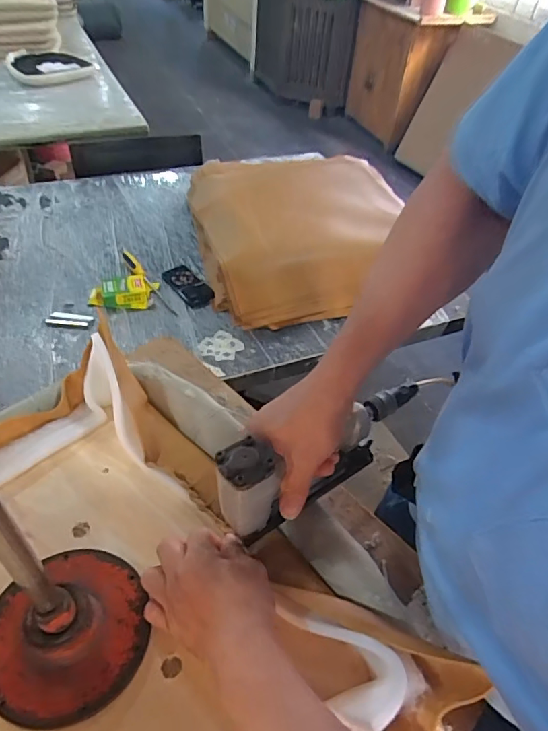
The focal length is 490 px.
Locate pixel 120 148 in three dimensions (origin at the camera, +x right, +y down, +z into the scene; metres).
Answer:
(-0.559, -0.789, 1.791)

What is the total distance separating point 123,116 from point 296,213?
1.540 meters

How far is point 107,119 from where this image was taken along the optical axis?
2345 mm

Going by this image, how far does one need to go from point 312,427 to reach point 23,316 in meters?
1.043

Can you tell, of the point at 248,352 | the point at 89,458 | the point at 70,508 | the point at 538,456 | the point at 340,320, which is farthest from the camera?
the point at 340,320

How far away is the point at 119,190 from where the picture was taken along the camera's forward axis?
168.4 centimetres

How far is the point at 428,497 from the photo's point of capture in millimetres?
388

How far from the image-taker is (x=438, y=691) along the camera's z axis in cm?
39.0

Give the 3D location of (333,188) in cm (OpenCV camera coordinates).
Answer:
(17.2, -51.3, 142.5)

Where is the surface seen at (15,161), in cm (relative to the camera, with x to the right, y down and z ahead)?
(-120.8, -95.1, 230.1)

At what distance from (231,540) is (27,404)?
0.992 feet

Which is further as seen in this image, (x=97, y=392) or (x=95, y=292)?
(x=95, y=292)

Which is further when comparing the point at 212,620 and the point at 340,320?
the point at 340,320

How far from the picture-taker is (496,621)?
29.4 centimetres

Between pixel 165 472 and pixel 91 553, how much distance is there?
0.381 ft

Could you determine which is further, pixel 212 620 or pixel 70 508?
pixel 70 508

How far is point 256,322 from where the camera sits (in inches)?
49.65

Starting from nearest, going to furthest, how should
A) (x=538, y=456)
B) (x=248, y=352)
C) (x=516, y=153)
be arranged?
(x=538, y=456) < (x=516, y=153) < (x=248, y=352)

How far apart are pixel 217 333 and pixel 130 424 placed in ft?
2.259

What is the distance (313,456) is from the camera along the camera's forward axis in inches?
17.43

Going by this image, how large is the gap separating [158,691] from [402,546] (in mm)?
305

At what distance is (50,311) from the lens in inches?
49.24

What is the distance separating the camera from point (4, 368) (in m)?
1.105
